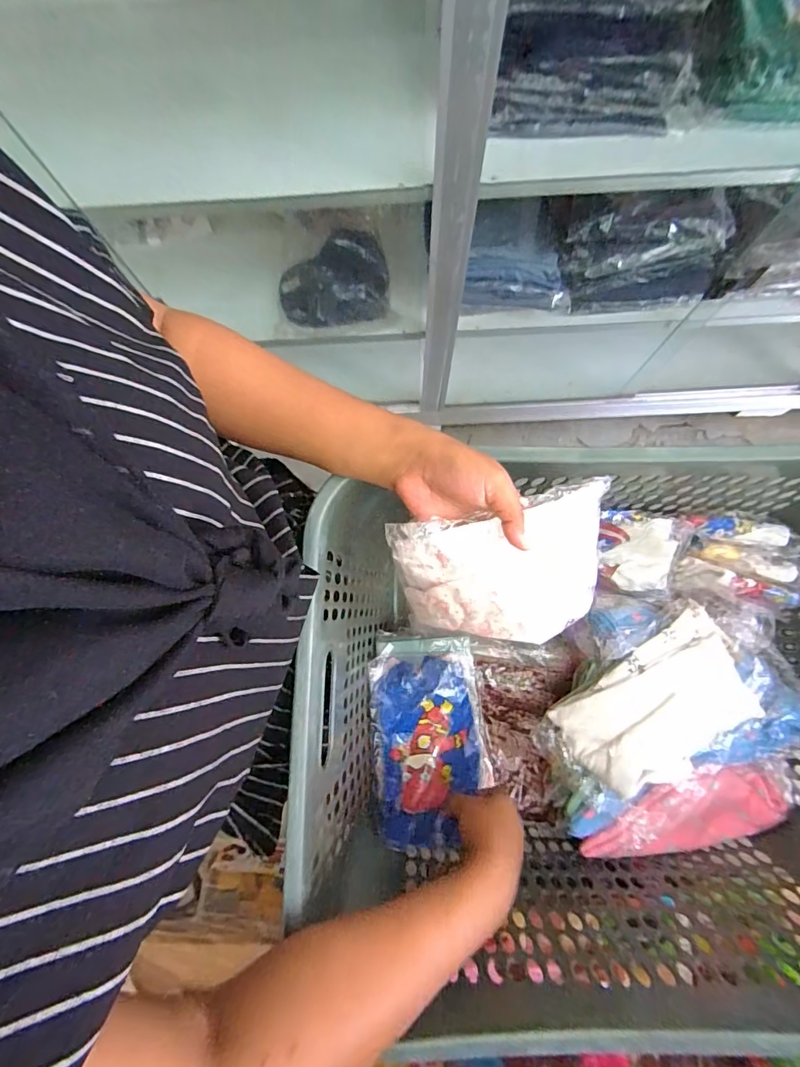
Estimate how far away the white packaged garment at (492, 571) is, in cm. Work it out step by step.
Edges: (385, 537), (610, 486)
Real size ≈ 18.3 cm
Size in the image = √((610 - 385)² + (537 - 486)²) = 231 px
Focal length ≈ 460 px
Distance = focal length × real size / size in the image = 460 × 18.3 / 231 = 36.4 cm
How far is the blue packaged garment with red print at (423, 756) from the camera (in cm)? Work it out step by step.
Edges: (422, 638), (433, 851)
Real size ≈ 24.2 cm
Size in the image = √((433 - 422)² + (851 - 638)²) = 213 px
Distance = focal length × real size / size in the image = 460 × 24.2 / 213 = 52.3 cm
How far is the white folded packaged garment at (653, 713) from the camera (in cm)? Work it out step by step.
Edges: (564, 755), (724, 635)
Real size ≈ 20.1 cm
Size in the image = √((724 - 564)² + (755 - 635)²) = 200 px
Distance = focal length × real size / size in the image = 460 × 20.1 / 200 = 46.2 cm
